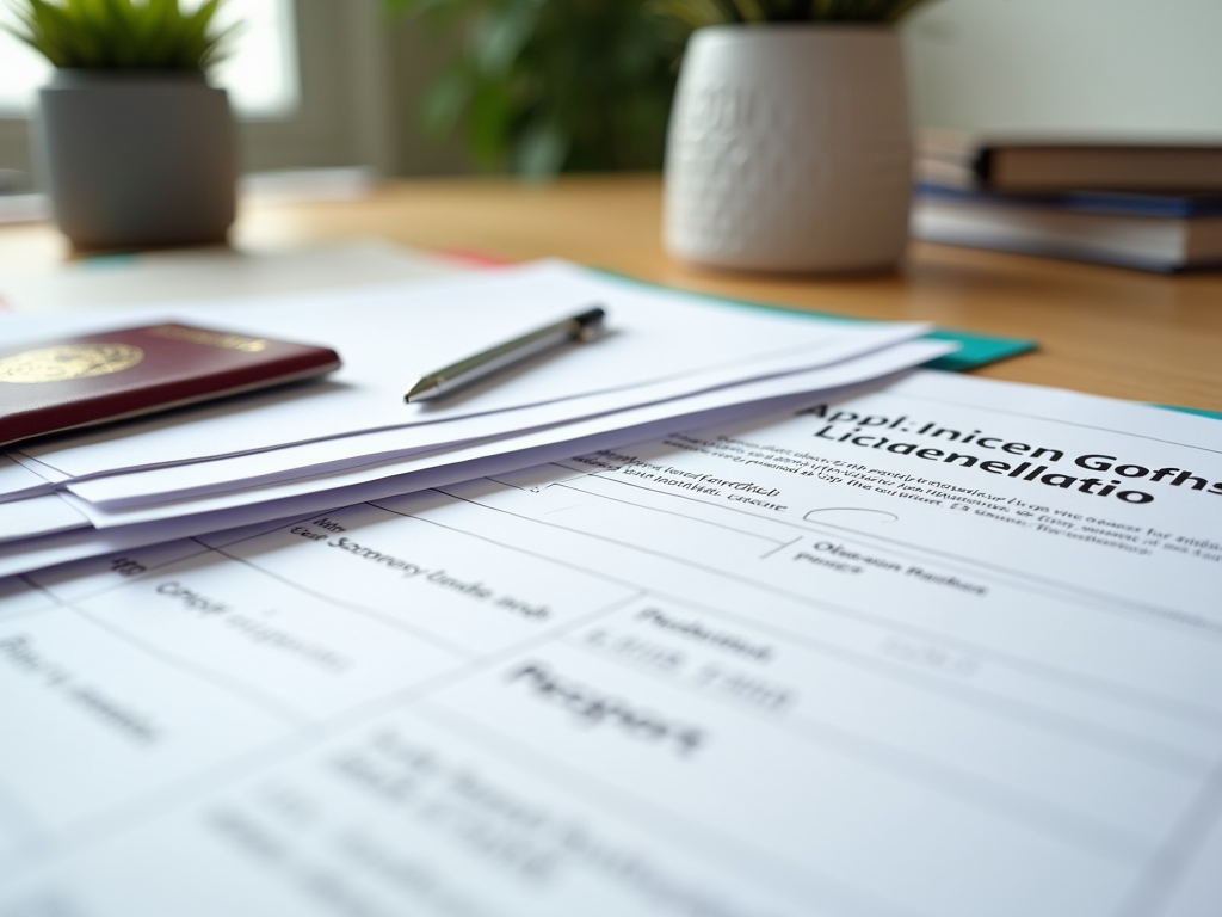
Do you know how wide the gray ceramic pot is?
=> I'd estimate 13.1 cm.
Of the teal folder and the gray ceramic pot, which one is farther from the camera?
=> the gray ceramic pot
How wide does the hand have to open to take the silver pen?
=> Looks like 0.9 cm.
How far apart are the silver pen @ (506,354) and the white ceramic planter @ (790,149) in real space, point to point?
=> 27.9 cm or so.
